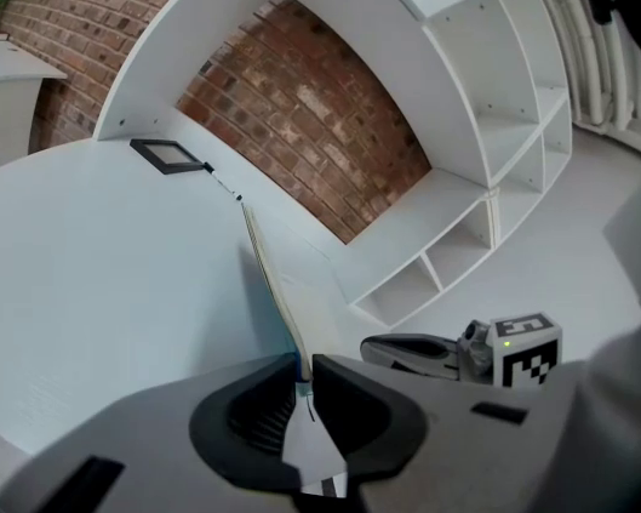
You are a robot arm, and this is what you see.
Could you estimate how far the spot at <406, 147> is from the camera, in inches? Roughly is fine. 23
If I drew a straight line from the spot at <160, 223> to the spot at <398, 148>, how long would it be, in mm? 709
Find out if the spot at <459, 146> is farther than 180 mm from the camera Yes.
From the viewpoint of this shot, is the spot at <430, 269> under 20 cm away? No.
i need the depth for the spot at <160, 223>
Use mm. 198
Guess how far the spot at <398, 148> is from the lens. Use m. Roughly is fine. 0.58
